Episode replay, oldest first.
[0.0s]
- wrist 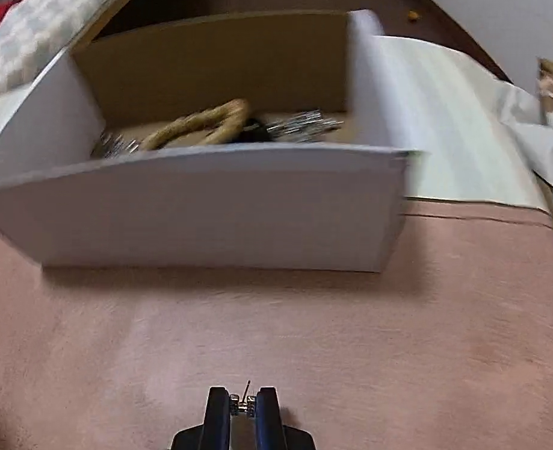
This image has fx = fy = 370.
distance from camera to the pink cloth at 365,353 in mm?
I'd estimate 134 mm.
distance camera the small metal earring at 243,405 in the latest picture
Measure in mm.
Its depth is about 120 mm.
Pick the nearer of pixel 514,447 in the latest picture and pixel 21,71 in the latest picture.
Pretty sure it's pixel 514,447 in the latest picture.
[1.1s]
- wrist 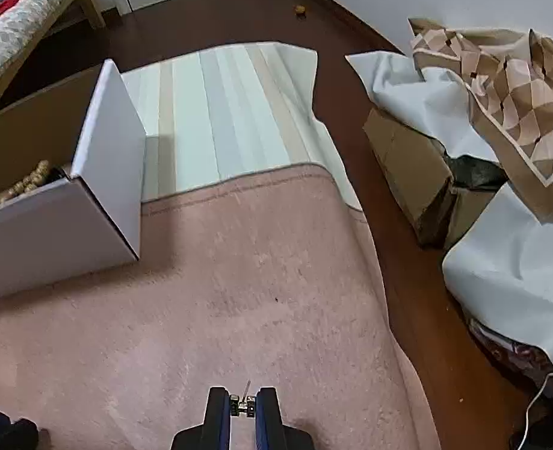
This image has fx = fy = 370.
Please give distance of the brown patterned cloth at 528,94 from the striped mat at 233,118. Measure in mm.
roughly 506 mm
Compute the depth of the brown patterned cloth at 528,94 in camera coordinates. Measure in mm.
475 mm.
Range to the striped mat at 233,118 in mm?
Maybe 266 mm.
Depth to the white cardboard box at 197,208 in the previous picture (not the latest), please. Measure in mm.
The white cardboard box at 197,208 in the previous picture (not the latest) sits about 130 mm away.
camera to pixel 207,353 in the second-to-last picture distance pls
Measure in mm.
It's 137 mm away.
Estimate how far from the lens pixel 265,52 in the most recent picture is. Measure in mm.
Somewhere near 340 mm.
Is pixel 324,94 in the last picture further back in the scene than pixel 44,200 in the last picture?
Yes
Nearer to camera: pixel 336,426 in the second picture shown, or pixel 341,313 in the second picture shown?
Pixel 336,426 in the second picture shown is the nearer one.
